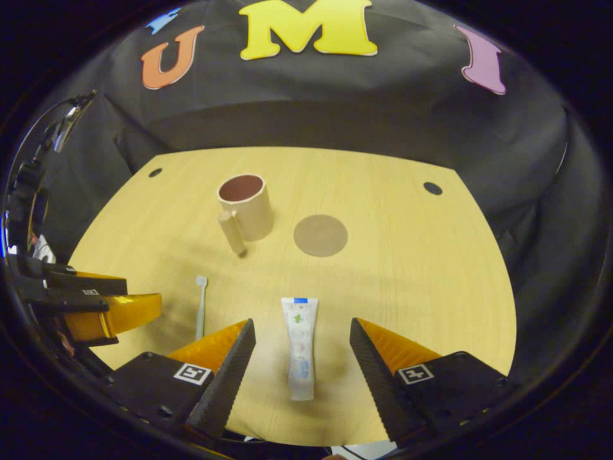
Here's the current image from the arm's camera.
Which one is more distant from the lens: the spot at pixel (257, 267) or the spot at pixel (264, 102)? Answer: The spot at pixel (264, 102)
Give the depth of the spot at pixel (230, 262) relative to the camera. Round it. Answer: 0.32 m
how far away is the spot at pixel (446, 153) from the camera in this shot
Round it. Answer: 0.47 m
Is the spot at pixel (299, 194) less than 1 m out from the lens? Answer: Yes
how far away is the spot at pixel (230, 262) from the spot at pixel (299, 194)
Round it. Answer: 0.22 m
